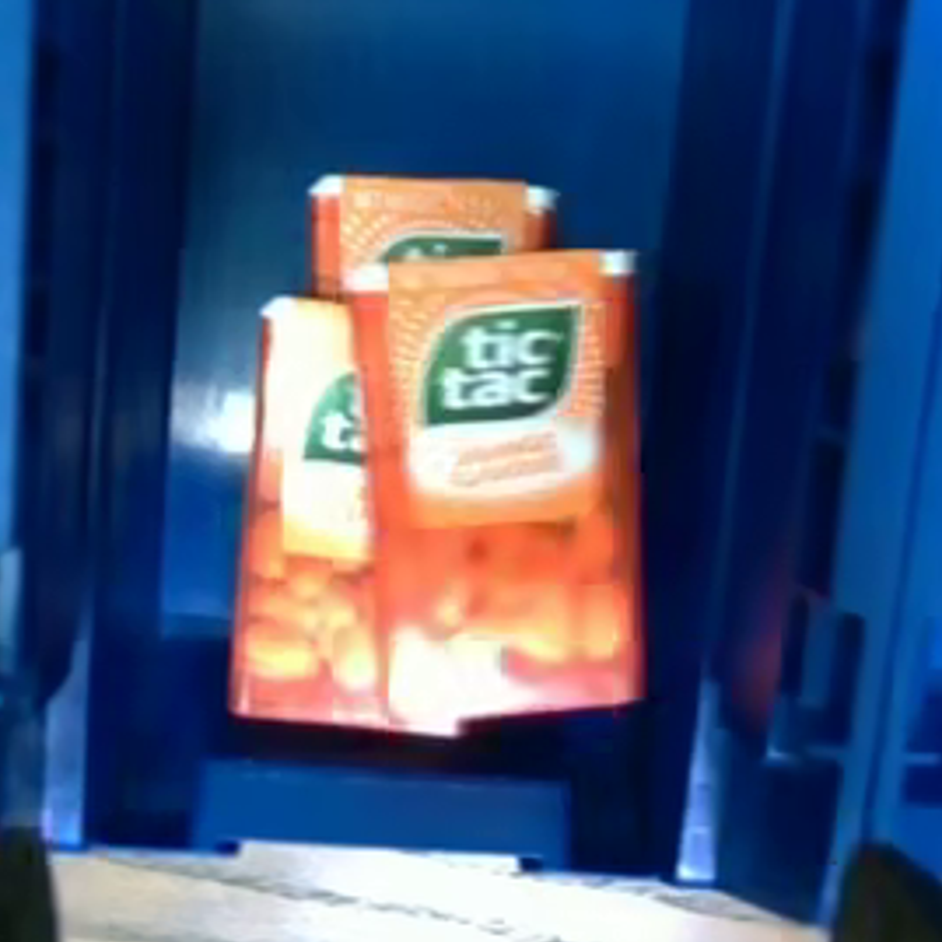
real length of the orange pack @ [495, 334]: 6.5 cm.
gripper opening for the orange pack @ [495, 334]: 3.8 cm.
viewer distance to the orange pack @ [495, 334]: 16.1 cm.
